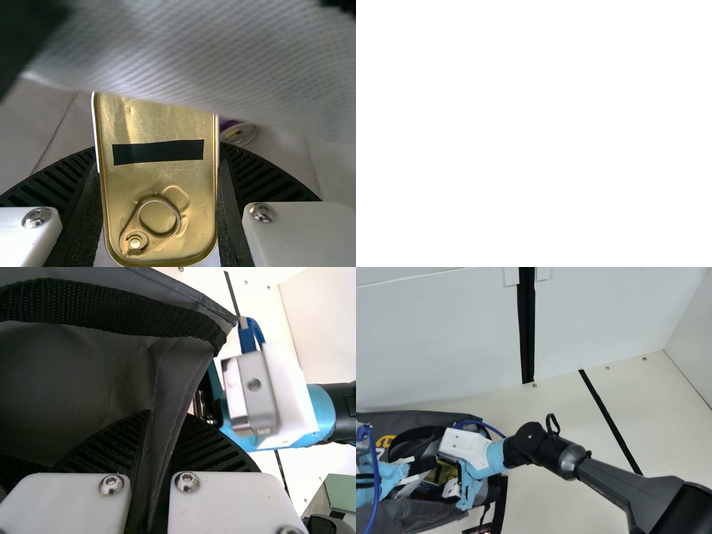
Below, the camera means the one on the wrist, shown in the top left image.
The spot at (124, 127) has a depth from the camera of 9.6 cm.
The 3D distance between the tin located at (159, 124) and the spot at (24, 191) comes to 5.7 cm.
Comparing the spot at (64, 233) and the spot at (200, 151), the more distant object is the spot at (200, 151).
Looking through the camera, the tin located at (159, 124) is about 9.8 cm away.
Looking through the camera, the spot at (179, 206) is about 10.3 cm away.
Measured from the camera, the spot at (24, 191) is 7.9 cm away.
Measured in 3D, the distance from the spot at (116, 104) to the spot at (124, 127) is 1.1 cm.
